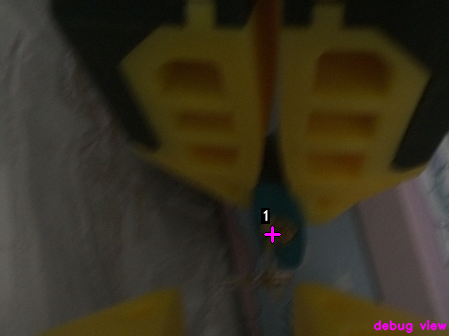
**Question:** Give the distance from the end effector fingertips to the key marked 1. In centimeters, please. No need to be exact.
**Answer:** 2 centimeters

